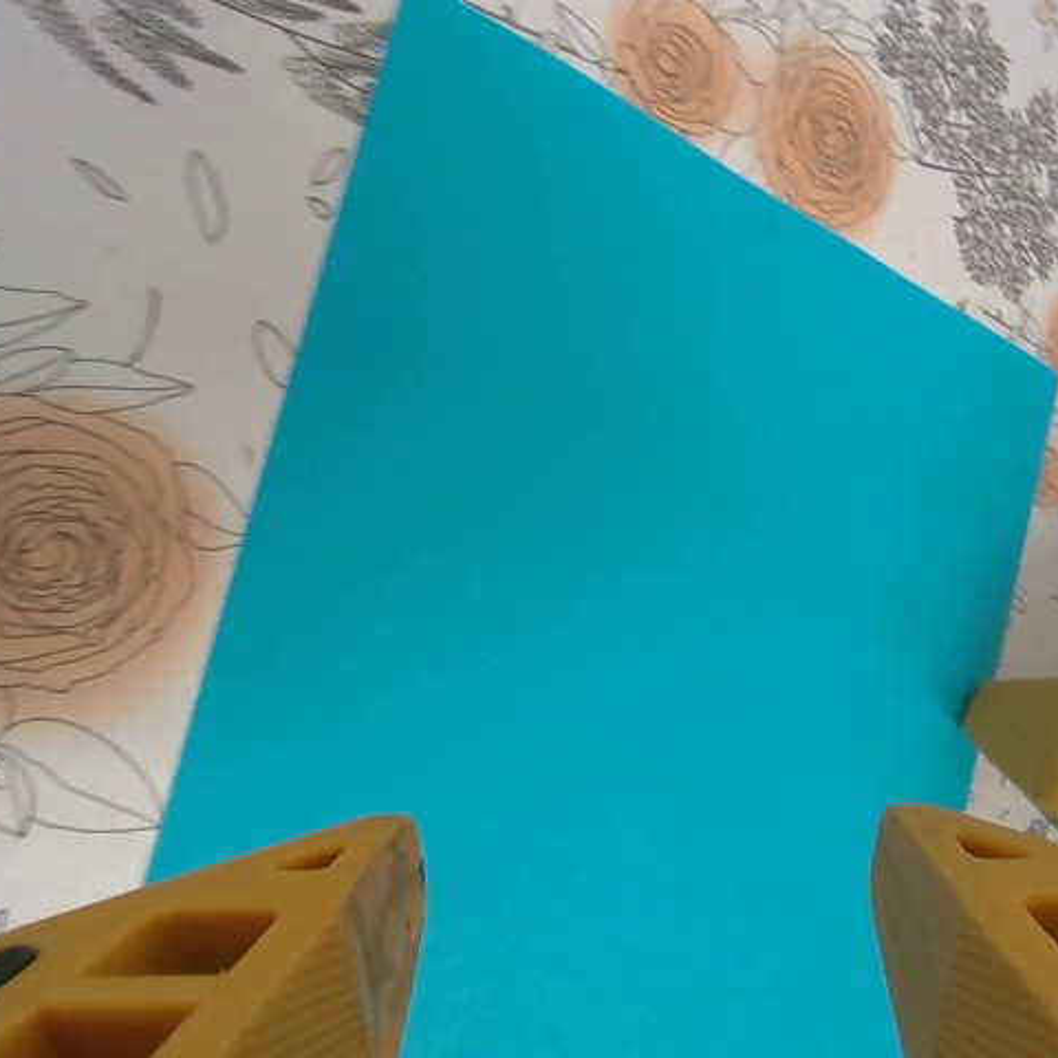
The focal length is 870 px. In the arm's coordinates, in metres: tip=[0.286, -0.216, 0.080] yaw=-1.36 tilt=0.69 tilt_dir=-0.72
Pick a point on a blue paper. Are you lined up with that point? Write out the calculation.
Blue paper: pixel (622, 585)
Spot straight below the gripper: (423, 712)
Offset right in the image ≈ 0.041 m
Offset up in the image ≈ 0.019 m
Image right, in the arm's axes = (cos(yaw), sin(yaw)) = (cos(-1.36), sin(-1.36)) = (0.209, -0.978)
Image up, in the arm's axes = (-sin(yaw), cos(yaw)) = (0.978, 0.209)
Move = offset right × image right + offset up × image up = 0.041 × (0.209, -0.978) + 0.019 × (0.978, 0.209) = (0.027, -0.036) m
New position = tip + move = (0.286, -0.216) + (0.027, -0.036) = (0.313, -0.252) m
Length of the move = √(0.027² + (-0.036)²) = 0.045 m
Lined up (within 0.02 m)? 0.045 ≥ 0.02, so no
